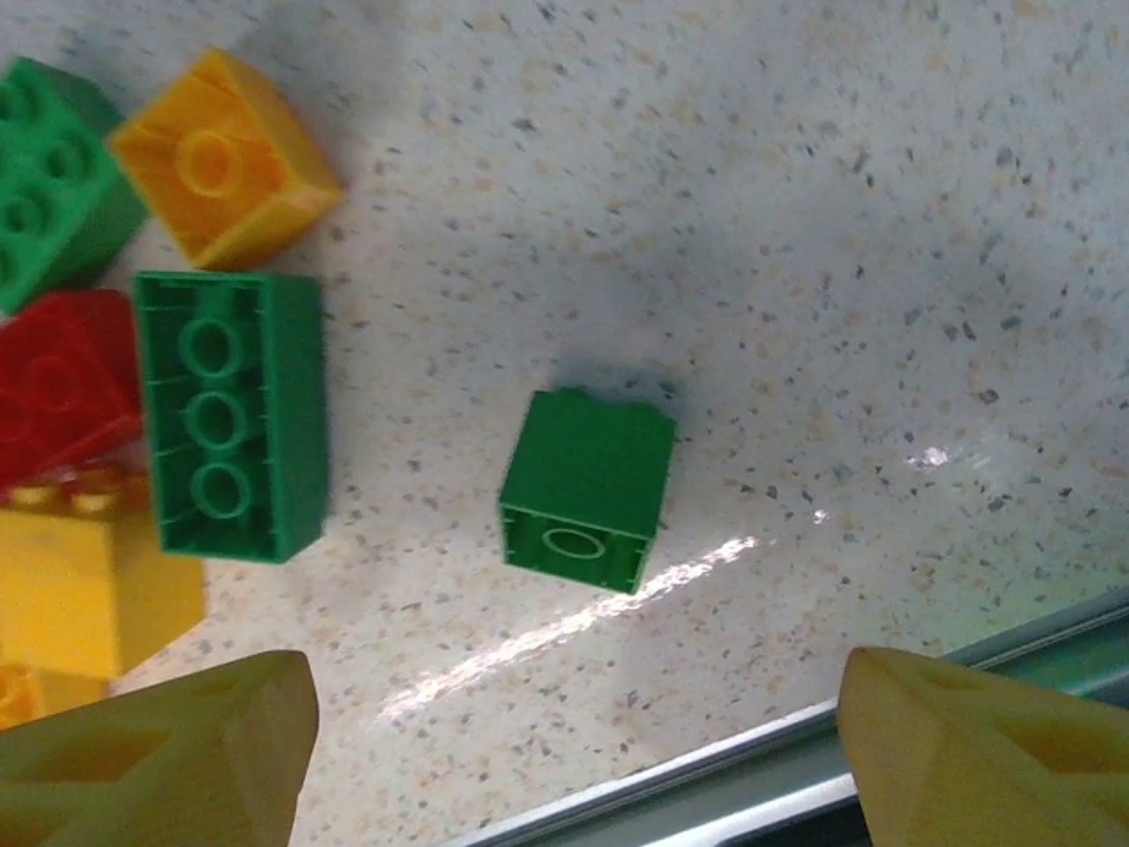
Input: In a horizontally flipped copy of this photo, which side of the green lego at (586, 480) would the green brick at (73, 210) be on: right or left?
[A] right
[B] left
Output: A
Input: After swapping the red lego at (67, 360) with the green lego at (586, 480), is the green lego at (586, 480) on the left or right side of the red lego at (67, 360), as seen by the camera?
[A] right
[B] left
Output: B
